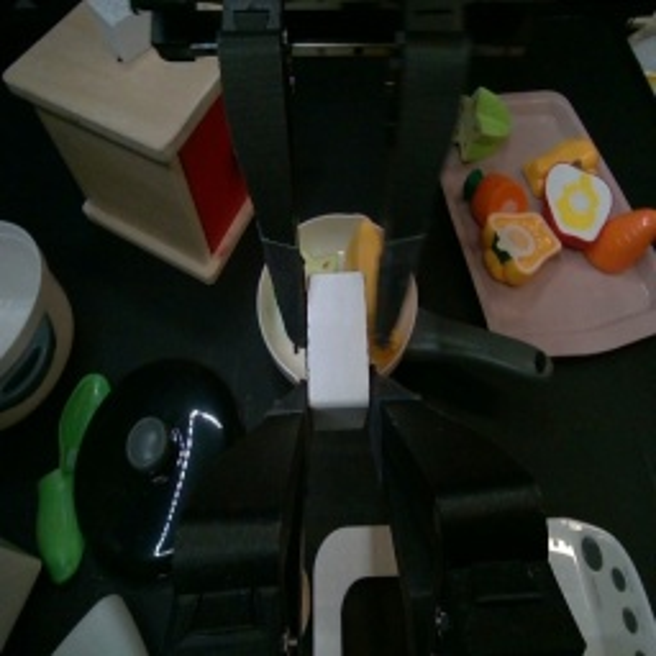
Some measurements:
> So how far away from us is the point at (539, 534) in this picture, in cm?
7
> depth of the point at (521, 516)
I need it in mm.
72
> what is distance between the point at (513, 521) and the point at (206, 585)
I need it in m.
0.06
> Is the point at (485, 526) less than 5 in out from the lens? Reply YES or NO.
YES.
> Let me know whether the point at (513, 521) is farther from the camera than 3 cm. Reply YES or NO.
YES.
